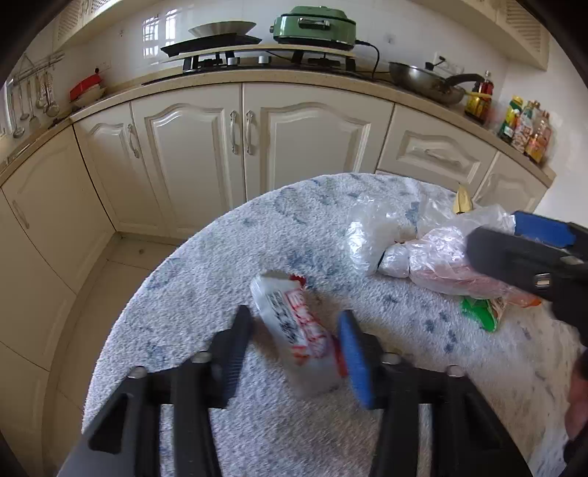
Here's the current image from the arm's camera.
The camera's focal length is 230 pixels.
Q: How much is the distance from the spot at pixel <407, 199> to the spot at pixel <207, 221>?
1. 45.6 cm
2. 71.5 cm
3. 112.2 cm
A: 2.
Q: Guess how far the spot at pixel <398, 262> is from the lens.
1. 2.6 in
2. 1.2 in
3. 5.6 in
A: 3.
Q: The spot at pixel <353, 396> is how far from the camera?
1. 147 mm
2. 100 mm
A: 2.
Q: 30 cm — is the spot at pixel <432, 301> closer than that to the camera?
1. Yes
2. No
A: 1.
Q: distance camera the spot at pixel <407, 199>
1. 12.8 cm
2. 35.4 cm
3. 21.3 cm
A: 3.
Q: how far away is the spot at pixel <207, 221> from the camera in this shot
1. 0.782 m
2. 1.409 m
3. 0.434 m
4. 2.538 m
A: 1.
